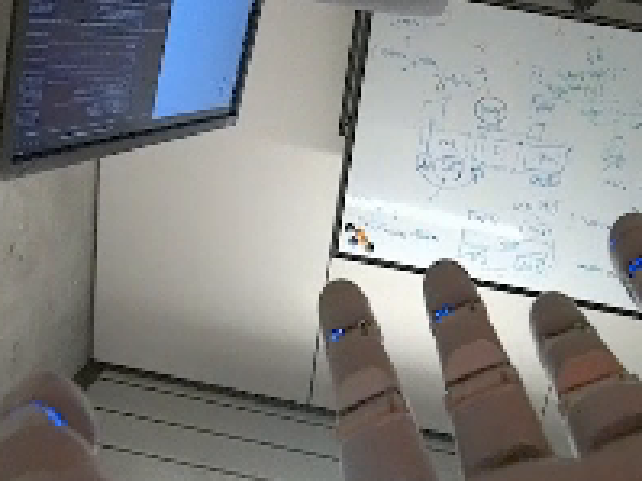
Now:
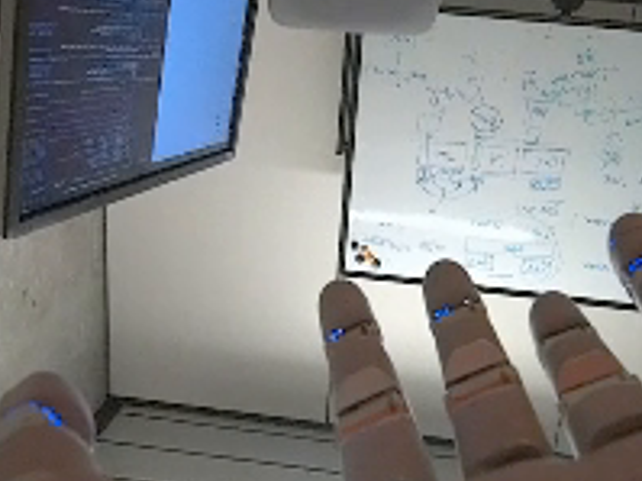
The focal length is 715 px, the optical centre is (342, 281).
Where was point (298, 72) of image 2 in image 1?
[304, 47]
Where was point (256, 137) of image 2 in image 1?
[257, 107]
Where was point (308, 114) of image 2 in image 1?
[311, 91]
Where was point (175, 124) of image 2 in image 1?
[177, 83]
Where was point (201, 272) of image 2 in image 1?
[192, 242]
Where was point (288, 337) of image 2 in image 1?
[276, 314]
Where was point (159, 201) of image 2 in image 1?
[155, 163]
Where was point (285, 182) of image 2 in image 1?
[283, 157]
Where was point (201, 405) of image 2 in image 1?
[183, 376]
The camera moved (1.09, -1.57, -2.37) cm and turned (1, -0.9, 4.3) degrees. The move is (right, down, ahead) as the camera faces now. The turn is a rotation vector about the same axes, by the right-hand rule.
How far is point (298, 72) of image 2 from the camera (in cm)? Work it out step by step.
Same point in image 1: (304, 47)
Lens distortion: small, but non-square pixels can throw off triangulation
Depth ≈ 232.8 cm
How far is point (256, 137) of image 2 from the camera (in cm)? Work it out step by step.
Same point in image 1: (257, 107)
Lens distortion: small, but non-square pixels can throw off triangulation
Depth ≈ 242.2 cm
